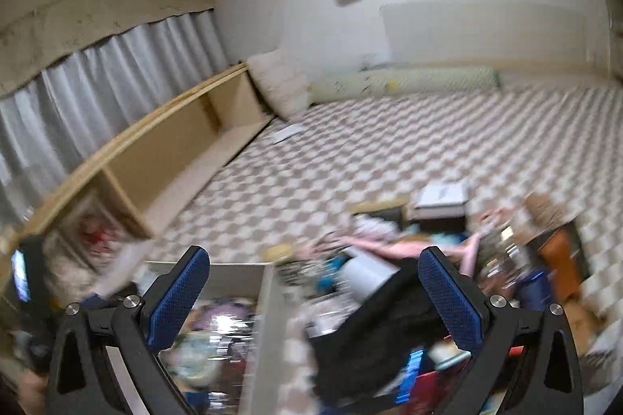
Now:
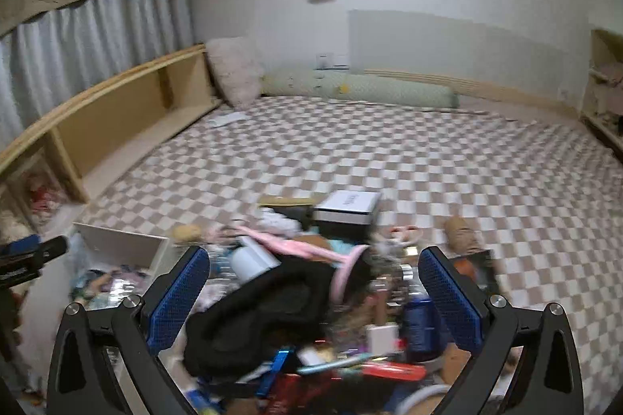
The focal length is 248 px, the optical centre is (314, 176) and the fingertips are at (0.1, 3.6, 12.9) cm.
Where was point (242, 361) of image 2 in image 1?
[385, 373]
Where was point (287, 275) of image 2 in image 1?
[412, 277]
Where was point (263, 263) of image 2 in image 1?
[381, 271]
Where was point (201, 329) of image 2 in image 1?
[336, 350]
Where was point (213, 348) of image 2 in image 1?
[351, 367]
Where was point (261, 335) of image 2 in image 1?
[396, 342]
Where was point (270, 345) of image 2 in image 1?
[404, 350]
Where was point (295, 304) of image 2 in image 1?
[423, 304]
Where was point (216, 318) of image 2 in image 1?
[351, 335]
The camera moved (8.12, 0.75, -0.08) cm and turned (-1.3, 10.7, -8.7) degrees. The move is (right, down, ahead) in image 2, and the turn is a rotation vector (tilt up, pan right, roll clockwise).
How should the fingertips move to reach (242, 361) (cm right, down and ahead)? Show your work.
Same point in image 1: (385, 373)
Lens distortion: too large to triangulate
Depth ≈ 19.8 cm
Right of the camera ≈ -7.6 cm
Down from the camera ≈ 19.4 cm
Offset = (right, down, depth) - fingertips = (-7.6, 19.4, 19.8) - (0.1, 3.6, 12.9) = (-7.7, 15.8, 6.9) cm
Would closing now pinch that exact spot? no
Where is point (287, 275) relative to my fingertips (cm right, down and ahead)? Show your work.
Same point in image 1: (412, 277)
Lens distortion: too large to triangulate
Depth ≈ 28.5 cm
Right of the camera ≈ -3.3 cm
Down from the camera ≈ 12.0 cm
Offset = (right, down, depth) - fingertips = (-3.3, 12.0, 28.5) - (0.1, 3.6, 12.9) = (-3.4, 8.4, 15.6) cm
Would closing now pinch that exact spot? no
